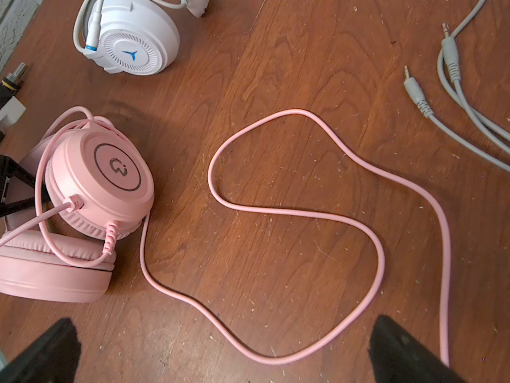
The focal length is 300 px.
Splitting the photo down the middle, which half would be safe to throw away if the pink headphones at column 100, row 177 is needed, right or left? Right
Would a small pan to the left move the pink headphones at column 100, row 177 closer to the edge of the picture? No
